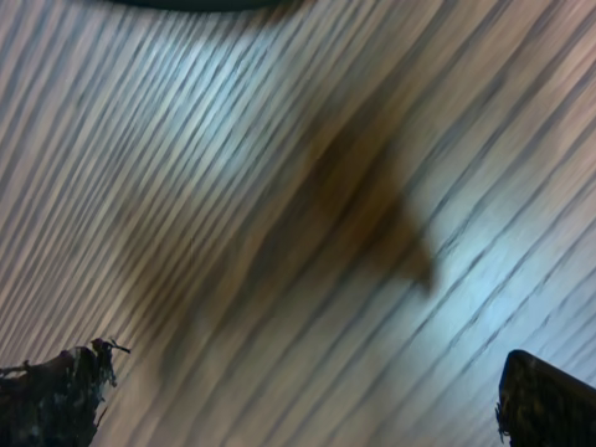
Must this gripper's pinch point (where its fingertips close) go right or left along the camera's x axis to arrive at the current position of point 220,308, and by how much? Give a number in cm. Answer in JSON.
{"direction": "left", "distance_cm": 2.6}

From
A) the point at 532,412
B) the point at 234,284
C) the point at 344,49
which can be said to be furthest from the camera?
the point at 234,284

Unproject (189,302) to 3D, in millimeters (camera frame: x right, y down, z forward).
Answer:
(-34, 24, 126)

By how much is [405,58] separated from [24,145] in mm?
106

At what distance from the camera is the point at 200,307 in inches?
4.96

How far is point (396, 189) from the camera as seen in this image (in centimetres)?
11.3

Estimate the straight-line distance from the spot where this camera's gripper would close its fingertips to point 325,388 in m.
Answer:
0.05

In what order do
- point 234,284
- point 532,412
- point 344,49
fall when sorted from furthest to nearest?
point 234,284 > point 344,49 > point 532,412

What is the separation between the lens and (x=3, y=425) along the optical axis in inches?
2.50

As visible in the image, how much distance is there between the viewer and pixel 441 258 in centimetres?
11.9

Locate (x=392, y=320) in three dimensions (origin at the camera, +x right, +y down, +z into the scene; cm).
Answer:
(3.0, 3.1, 12.6)

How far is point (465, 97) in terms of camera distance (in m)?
0.10

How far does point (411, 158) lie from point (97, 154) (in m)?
0.09

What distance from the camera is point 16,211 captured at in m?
0.12

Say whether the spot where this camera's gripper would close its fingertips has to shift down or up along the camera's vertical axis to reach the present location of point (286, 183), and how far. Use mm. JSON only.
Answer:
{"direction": "up", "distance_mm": 46}

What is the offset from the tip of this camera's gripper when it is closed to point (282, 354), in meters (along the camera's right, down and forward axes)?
(-0.007, 0.008, 0.036)

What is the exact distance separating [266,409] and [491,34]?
132mm

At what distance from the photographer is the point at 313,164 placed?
0.365ft

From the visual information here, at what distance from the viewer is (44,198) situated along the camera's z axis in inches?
4.59

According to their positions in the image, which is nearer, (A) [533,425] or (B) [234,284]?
(A) [533,425]

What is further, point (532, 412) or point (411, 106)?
point (411, 106)

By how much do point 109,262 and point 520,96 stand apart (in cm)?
12.6

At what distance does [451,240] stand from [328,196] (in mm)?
39

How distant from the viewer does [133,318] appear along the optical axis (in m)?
0.13

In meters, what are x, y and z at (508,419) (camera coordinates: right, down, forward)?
(0.048, 0.045, 0.091)

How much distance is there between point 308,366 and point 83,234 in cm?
8.1

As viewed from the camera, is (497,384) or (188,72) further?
(497,384)
